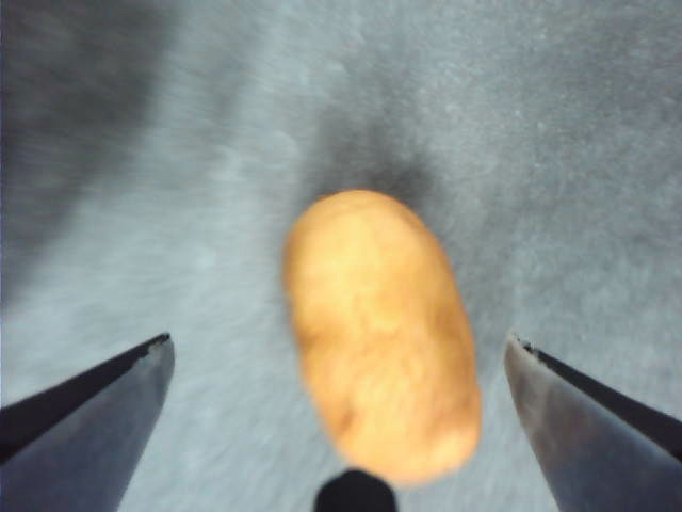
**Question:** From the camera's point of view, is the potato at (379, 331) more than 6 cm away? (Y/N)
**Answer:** Y

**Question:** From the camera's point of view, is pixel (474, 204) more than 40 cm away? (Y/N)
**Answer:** N

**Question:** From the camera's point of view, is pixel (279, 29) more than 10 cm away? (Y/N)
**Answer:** Y

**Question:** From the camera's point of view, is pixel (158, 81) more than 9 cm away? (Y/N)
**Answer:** Y

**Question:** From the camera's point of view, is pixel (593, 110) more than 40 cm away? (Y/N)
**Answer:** N

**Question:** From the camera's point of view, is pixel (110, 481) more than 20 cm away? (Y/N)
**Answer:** N

